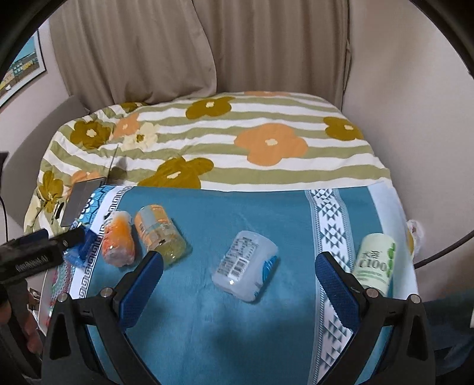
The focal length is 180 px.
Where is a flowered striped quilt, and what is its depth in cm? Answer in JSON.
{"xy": [237, 142], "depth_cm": 71.0}
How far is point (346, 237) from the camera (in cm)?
25.5
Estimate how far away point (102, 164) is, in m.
0.77
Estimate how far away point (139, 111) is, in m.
1.00
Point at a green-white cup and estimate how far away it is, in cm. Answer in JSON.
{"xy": [375, 264], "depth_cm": 17.0}
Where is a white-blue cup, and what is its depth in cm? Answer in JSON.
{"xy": [246, 268], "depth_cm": 19.0}
